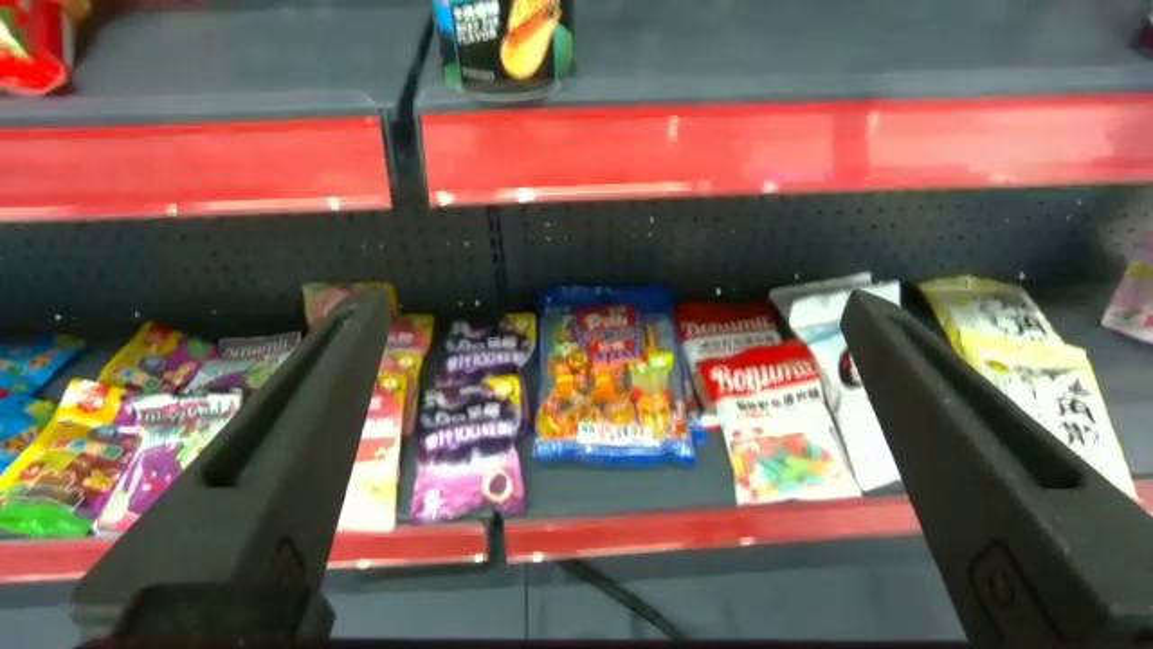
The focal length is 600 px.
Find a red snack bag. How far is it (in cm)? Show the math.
Location: (786, 457)
Endpoints: (757, 348), (798, 498)
Apparent span = √((798 − 757)² + (498 − 348)²) = 156 px
True span ≈ 15.9 cm
Depth = focal length × true span / apparent span = 600 × 15.9 / 156 = 61.2 cm
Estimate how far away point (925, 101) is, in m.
0.269
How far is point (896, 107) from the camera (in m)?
0.270
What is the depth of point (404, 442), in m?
0.615
